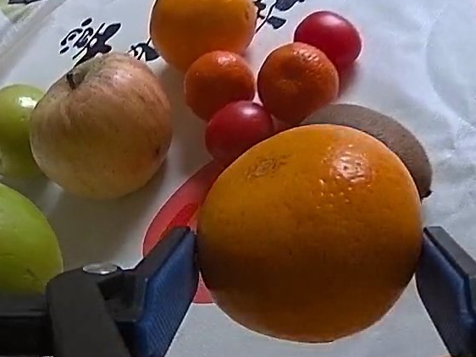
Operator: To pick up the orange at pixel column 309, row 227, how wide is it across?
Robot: approximately 2 inches
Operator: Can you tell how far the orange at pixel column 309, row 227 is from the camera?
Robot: approximately 5 inches
